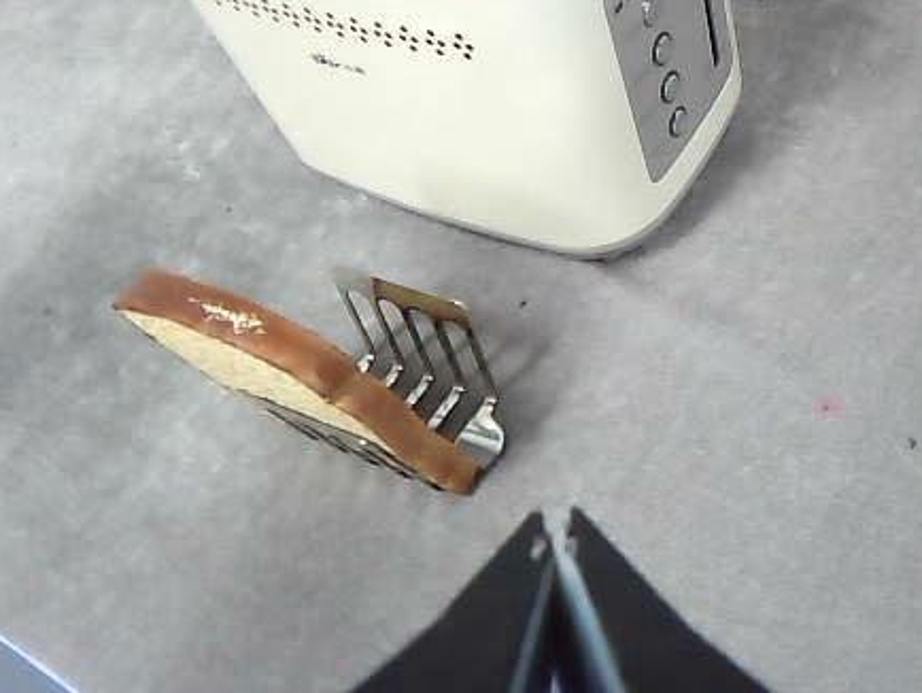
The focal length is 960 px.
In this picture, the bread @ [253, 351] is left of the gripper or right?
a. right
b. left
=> b
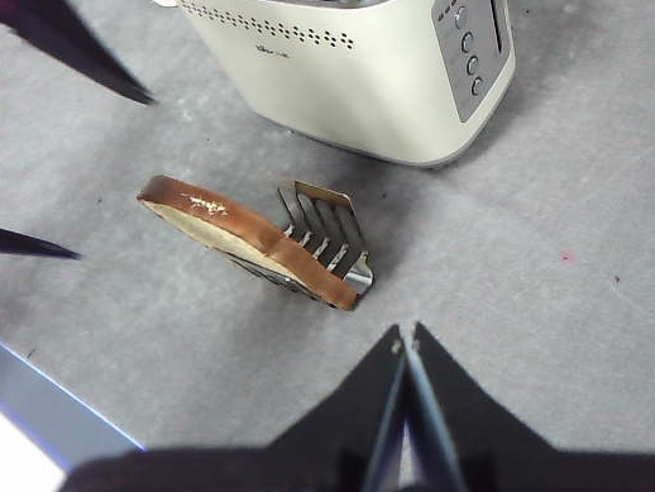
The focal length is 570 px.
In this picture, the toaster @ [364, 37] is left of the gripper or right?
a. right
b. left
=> b
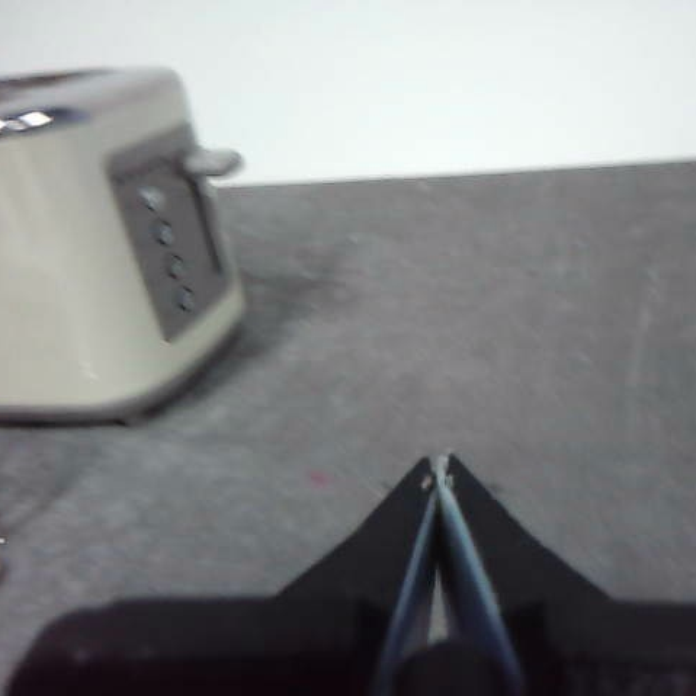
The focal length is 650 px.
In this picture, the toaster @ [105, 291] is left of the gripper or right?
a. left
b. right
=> a
